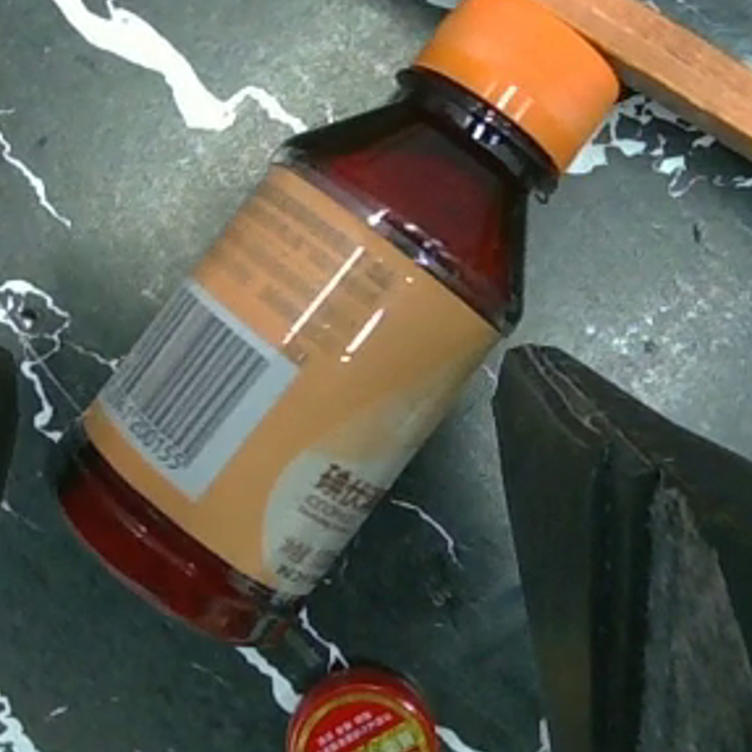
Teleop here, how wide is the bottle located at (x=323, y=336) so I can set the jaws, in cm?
3.9

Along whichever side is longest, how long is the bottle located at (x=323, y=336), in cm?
9.7

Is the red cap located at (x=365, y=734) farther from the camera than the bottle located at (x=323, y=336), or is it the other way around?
red cap

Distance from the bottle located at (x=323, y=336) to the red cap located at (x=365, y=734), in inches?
3.2

